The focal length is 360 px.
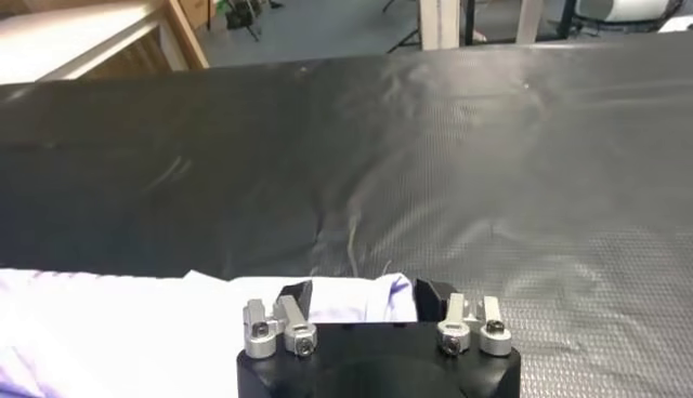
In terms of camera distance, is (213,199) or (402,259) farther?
(213,199)

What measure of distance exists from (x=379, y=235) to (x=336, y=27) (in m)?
3.09

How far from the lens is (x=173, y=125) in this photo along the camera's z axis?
451 millimetres

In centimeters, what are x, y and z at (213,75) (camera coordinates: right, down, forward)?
(-20.6, -19.8, 54.3)

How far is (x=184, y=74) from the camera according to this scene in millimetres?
568

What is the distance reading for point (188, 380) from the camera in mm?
239

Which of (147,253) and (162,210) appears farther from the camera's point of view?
(162,210)

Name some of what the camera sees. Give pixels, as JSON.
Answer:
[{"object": "shirt", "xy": [347, 297]}]

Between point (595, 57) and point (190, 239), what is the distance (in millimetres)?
463

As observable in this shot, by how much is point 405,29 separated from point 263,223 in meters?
2.77

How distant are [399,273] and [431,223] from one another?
0.05 metres

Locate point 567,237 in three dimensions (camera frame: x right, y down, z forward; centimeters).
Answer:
(15.0, 2.2, 24.2)

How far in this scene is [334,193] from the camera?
31.3cm

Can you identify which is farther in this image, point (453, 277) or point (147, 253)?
point (147, 253)

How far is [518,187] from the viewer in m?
0.28

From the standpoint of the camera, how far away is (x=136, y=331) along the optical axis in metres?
0.24

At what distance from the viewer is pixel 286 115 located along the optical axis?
42.3 cm

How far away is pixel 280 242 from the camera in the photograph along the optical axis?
0.28m
